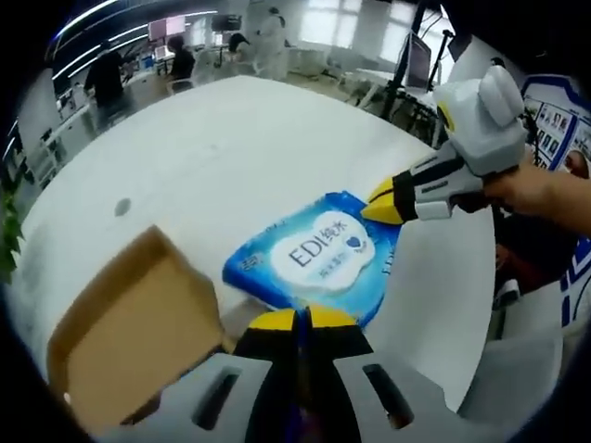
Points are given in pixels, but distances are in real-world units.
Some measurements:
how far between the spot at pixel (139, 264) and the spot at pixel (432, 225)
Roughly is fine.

About 43 cm.

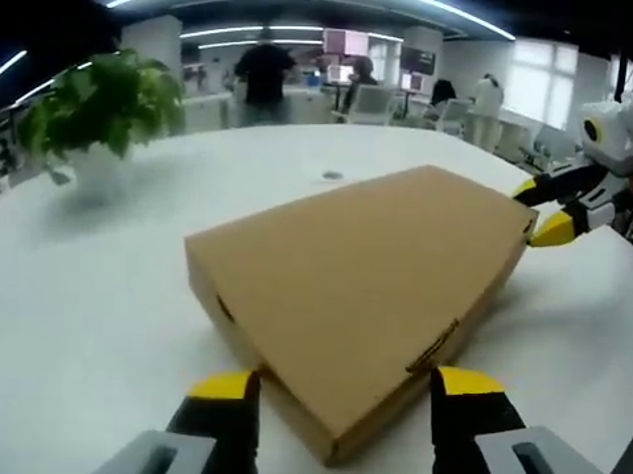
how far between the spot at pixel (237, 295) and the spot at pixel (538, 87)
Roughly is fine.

About 560 cm.

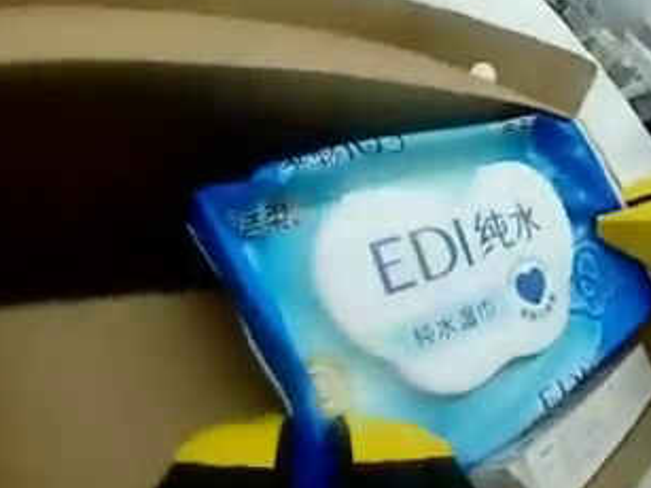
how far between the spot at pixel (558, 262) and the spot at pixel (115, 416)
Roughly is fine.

About 17 cm.

